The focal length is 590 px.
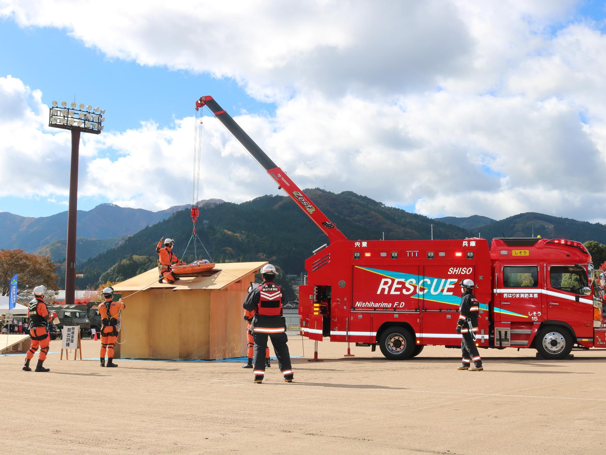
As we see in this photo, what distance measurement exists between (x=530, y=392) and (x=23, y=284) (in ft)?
210

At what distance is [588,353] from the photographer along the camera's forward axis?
1961 cm

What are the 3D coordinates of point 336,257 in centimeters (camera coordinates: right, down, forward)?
(98, 88, 1756)

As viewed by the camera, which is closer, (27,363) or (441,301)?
(27,363)

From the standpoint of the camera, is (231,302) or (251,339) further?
(231,302)

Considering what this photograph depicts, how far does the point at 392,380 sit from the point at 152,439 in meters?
6.64

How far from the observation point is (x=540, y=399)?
885cm

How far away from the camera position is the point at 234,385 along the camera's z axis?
10.8 m

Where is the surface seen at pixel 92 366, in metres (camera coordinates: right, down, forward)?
(-5.48, 3.63, 15.46)

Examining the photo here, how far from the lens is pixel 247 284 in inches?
748

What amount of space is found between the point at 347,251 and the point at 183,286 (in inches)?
196

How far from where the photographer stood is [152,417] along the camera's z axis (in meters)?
7.22

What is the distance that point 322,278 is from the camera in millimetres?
17679

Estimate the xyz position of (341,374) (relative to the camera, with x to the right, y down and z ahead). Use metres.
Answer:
(0.84, 3.22, 13.06)

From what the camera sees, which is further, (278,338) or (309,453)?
(278,338)

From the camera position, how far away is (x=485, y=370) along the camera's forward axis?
45.0ft

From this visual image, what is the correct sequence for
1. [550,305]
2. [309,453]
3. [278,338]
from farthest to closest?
[550,305]
[278,338]
[309,453]

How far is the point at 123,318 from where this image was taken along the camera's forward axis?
1796 cm

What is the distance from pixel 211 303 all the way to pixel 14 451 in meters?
11.7

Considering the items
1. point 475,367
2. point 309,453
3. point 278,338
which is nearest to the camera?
point 309,453

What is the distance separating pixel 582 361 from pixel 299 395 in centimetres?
1024

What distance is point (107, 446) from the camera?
5.60m

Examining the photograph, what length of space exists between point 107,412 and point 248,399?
211cm
